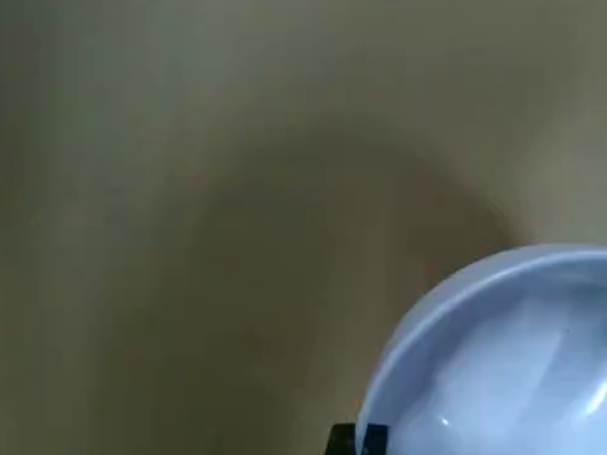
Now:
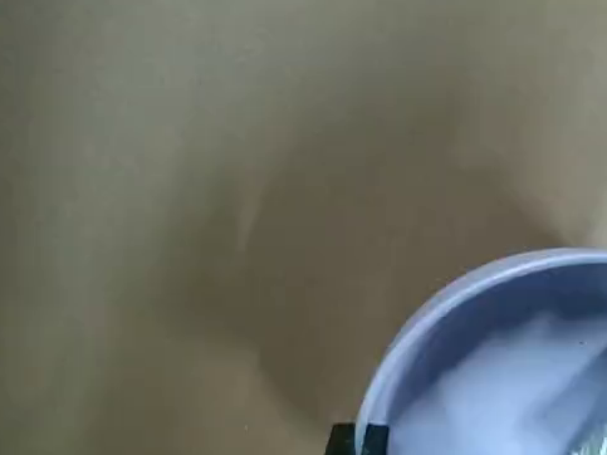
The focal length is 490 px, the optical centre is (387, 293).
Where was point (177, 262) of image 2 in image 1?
[188, 226]
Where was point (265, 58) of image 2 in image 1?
[256, 26]
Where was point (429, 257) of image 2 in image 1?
[422, 205]
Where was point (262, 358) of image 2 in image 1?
[273, 312]
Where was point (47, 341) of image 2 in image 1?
[73, 310]
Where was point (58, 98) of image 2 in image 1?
[65, 78]
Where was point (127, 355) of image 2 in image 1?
[148, 318]
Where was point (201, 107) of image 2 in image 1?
[200, 77]
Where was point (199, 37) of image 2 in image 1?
[192, 10]
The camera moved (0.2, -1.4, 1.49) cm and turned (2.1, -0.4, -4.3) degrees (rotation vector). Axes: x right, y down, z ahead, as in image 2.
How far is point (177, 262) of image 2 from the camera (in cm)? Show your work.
Same point in image 1: (188, 226)
Lens distortion: small
Without the rotation = (188, 226) rotated by (-2.1, 0.4, 4.3) degrees = (198, 230)
Parallax in y = 230 - 262 = -32 px
Pixels from centre = 230 - 293 = -63 px
Depth = (focal length * move down - pixels from centre * move ahead) / parallax = (490 * (-1.4) - (-63) * 1.49) / (-32) = (-686 - (-93.87)) / (-32) = -592.13 / (-32) = 18.5 cm
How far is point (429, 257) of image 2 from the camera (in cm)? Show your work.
Same point in image 1: (422, 205)
Lens distortion: small
Without the rotation = (422, 205) rotated by (-2.1, 0.4, 4.3) degrees = (431, 226)
Parallax in y = 226 - 257 = -31 px
Pixels from centre = 226 - 293 = -67 px
Depth = (focal length * move down - pixels from centre * move ahead) / parallax = (490 * (-1.4) - (-67) * 1.49) / (-31) = (-686 - (-99.83)) / (-31) = -586.17 / (-31) = 18.9 cm
